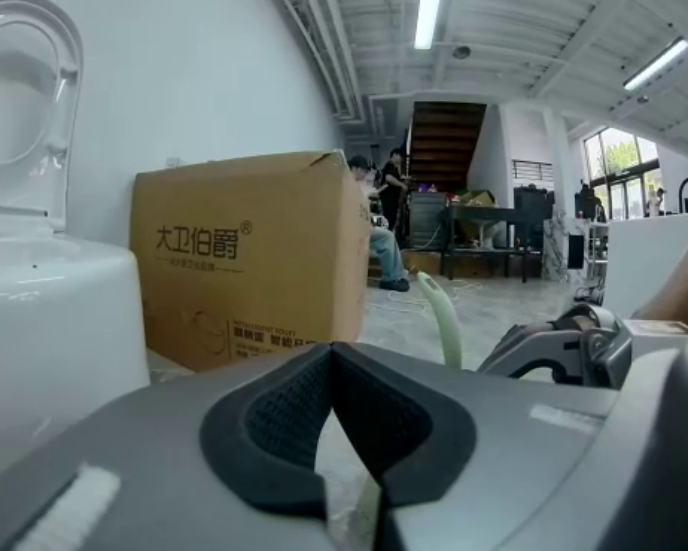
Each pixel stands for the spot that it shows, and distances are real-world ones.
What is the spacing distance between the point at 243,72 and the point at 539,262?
12.804 feet

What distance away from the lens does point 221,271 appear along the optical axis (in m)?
0.54

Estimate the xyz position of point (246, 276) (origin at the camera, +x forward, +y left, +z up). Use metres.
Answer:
(0.527, 0.239, -0.007)

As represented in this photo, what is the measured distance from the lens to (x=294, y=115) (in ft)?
5.68

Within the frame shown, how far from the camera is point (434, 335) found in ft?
3.44

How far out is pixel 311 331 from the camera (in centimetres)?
52.9

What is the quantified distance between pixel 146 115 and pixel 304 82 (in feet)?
6.45

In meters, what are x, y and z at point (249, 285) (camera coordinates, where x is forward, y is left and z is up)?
(0.530, 0.231, -0.029)

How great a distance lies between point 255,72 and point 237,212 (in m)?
1.37

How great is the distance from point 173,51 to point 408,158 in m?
4.19

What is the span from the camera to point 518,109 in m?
2.51

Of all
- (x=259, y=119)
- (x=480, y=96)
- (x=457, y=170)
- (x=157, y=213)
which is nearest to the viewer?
(x=157, y=213)

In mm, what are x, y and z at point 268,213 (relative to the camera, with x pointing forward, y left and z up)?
(490, 176, 141)

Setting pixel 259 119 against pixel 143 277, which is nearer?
pixel 143 277

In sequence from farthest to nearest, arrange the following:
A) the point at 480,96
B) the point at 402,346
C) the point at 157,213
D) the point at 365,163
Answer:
the point at 480,96, the point at 365,163, the point at 402,346, the point at 157,213

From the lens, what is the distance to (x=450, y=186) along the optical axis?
4.27m

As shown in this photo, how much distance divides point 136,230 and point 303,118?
6.591ft

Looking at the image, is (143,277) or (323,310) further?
(143,277)

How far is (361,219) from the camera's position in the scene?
2.065 ft

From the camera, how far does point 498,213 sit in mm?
2224

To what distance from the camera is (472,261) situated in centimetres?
274.5

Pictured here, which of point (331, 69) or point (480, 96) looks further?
point (480, 96)

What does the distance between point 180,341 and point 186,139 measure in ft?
2.79
